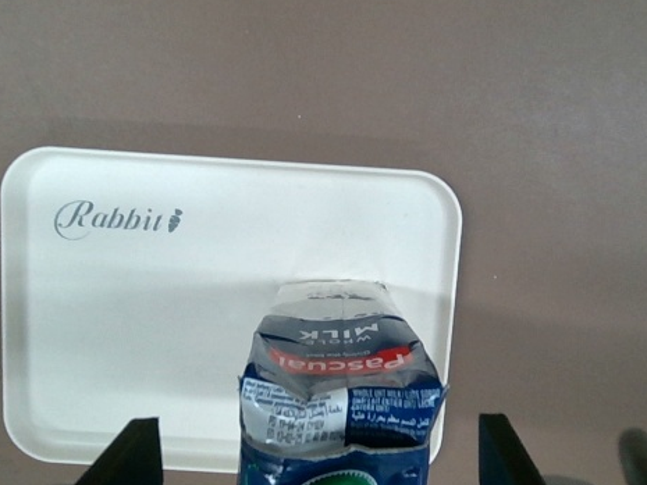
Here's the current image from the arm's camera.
The camera's distance to the point at (494, 441) comes out to one hundred twenty-nine millimetres.
The dark-blue milk located at (341, 409) sits one hundred seventy-two millimetres from the camera.
The estimated depth of the point at (214, 398) from the camera is three hundred eighty-eight millimetres.
Measured from the camera, the white tray located at (159, 311) is three hundred eighty-one millimetres away.
The camera is separated from the point at (233, 446) by three hundred ninety-two millimetres.
The depth of the point at (20, 0) is three hundred fifty-eight millimetres.
